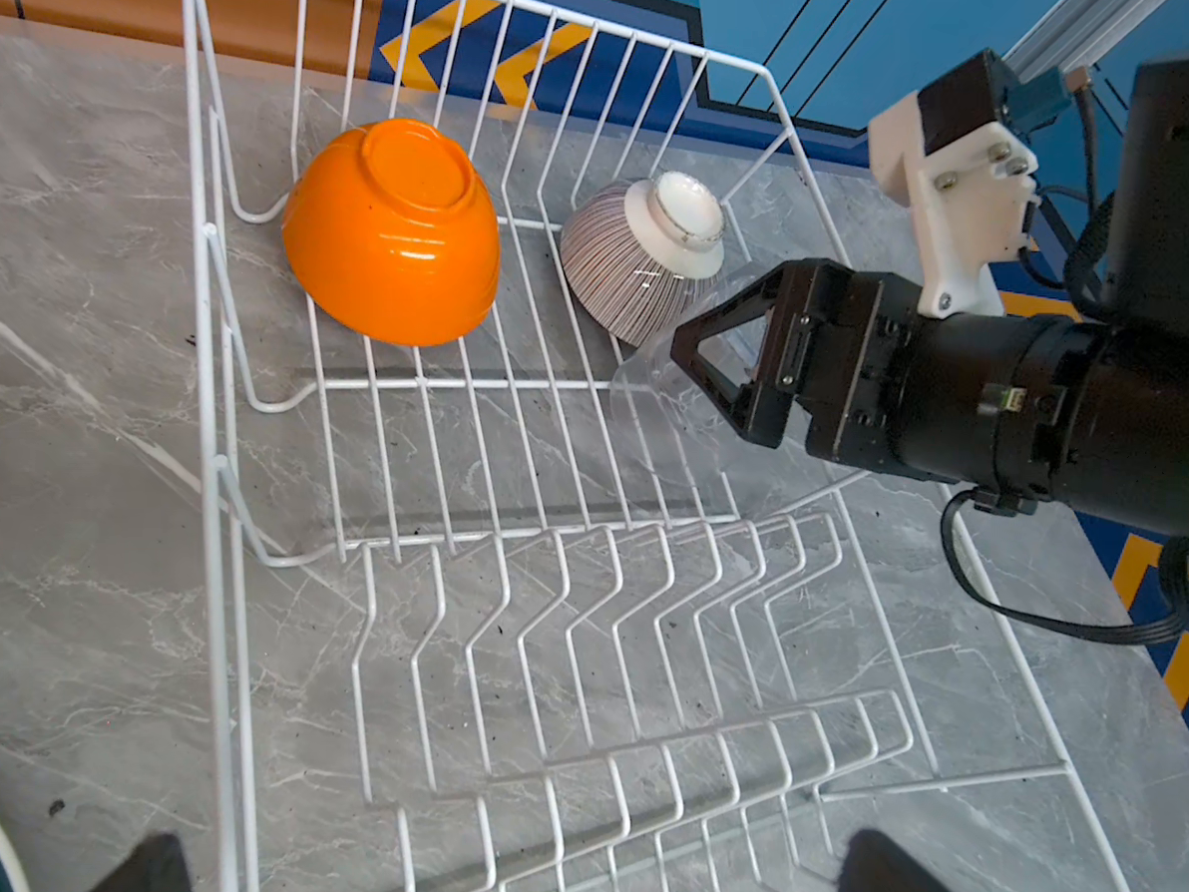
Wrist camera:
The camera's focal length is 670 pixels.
> Which way along the image's horizontal axis does the orange bowl at pixel (387, 219) need to go to meet the dish rack at pixel (626, 717)? Reply with left or right.
Right
> For the orange bowl at pixel (387, 219) to reach the dish rack at pixel (626, 717), which vertical direction in the image does it need to move?
Down
> Is the 0.05 m finger gap too small to fit the orange bowl at pixel (387, 219)? Reply YES or NO.
YES
